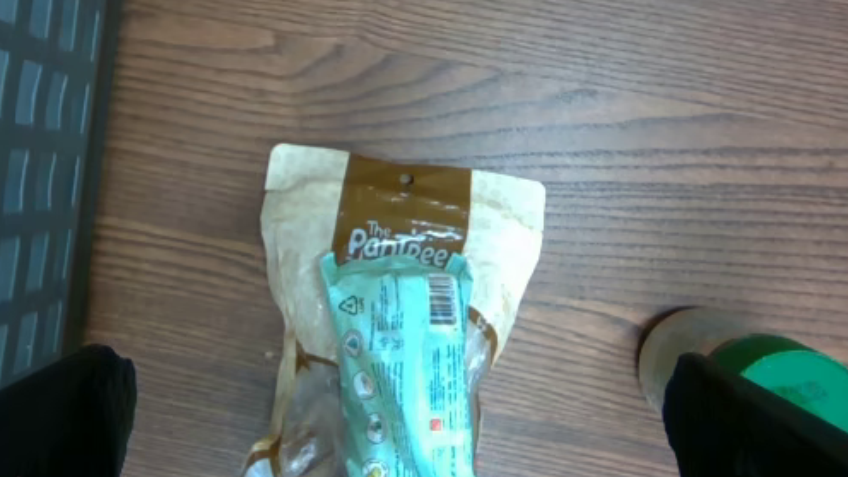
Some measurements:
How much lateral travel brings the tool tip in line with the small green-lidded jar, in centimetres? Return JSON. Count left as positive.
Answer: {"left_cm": -15.7}
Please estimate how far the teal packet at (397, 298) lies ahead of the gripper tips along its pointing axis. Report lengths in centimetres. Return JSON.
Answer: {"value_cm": 14.4}
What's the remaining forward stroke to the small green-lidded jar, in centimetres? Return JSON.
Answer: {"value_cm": 10.2}
